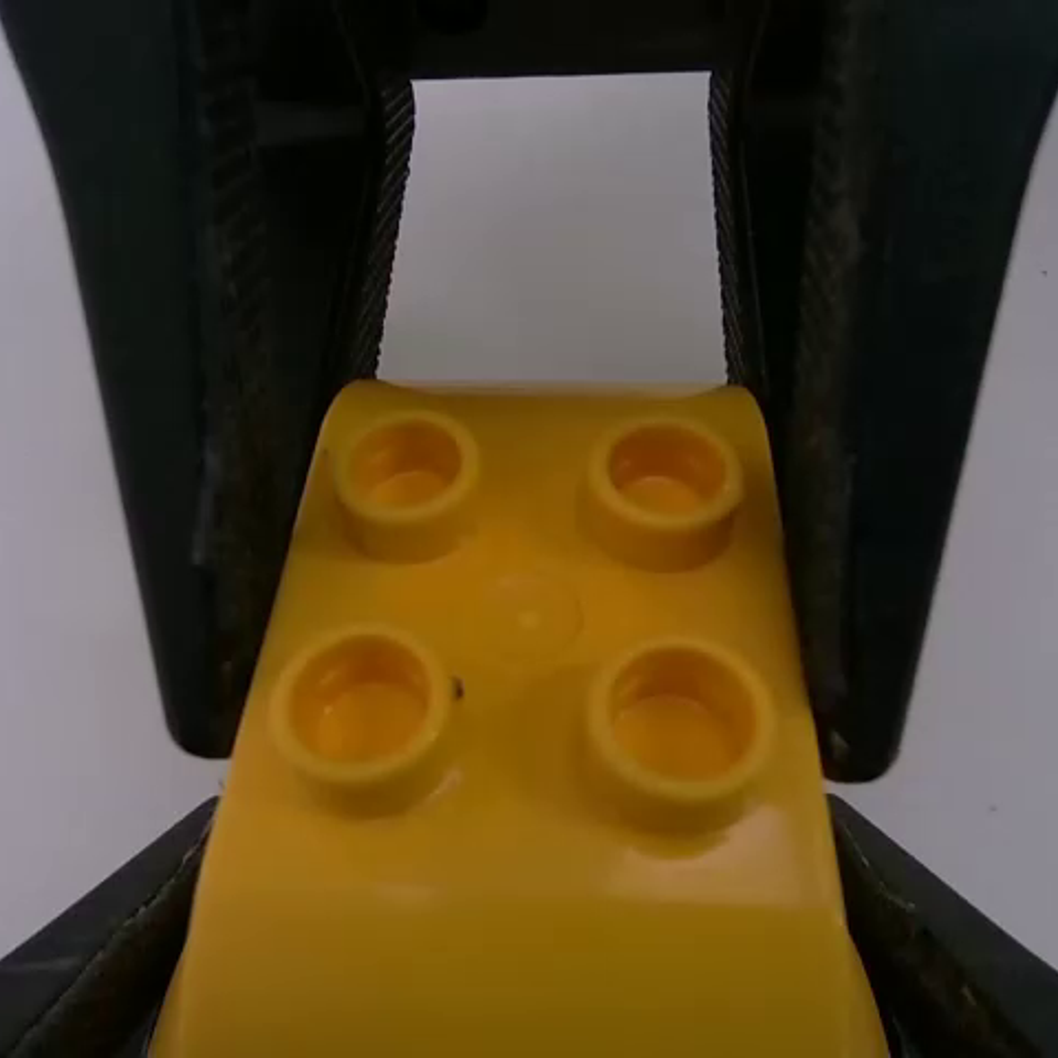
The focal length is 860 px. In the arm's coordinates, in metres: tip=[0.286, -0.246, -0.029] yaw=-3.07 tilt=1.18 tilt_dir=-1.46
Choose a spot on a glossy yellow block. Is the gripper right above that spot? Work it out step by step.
Glossy yellow block: at (516, 847)
Where the gripper would land: (506, 849)
Gap right in the picture ≈ 0.005 m
Gap up in the picture ≈ -0.015 m
Picture right, in the arm's axes = (cos(yaw), sin(yaw)) = (cos(-3.07), sin(-3.07)) = (-0.997, -0.072)
Picture up, in the arm's axes = (-sin(yaw), cos(yaw)) = (0.072, -0.997)
Move = gap right × picture right + gap up × picture up = 0.005 × (-0.997, -0.072) + (-0.015) × (0.072, -0.997) = (-0.006, 0.015) m
Goal = tip + move = (0.286, -0.246) + (-0.006, 0.015) = (0.280, -0.231) m
Length of the move = √((-0.006)² + 0.015²) = 0.016 m
Lined up (within 0.02 m)? 0.016 < 0.02, so yes
